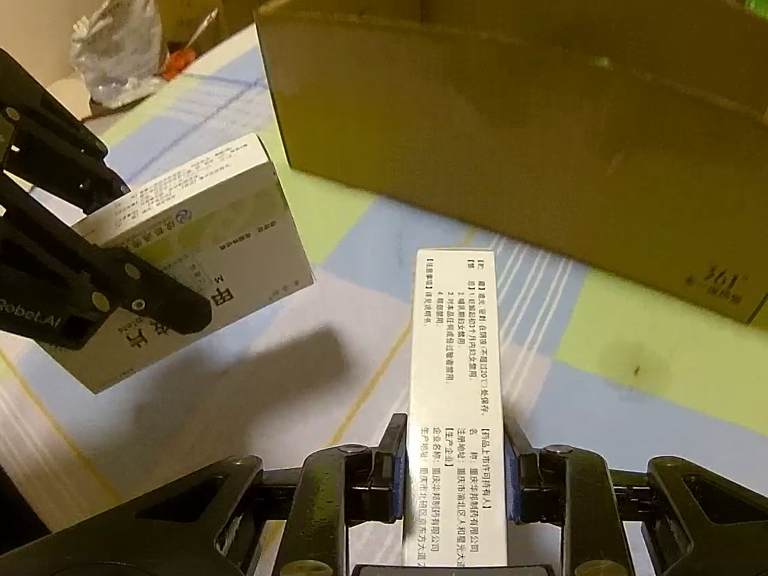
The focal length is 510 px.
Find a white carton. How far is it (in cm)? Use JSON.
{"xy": [455, 508], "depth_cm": 10.8}
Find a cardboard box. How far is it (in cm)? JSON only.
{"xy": [631, 125], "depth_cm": 20.9}
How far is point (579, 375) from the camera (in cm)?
24.5
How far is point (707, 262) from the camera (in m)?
0.24
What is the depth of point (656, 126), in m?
0.20
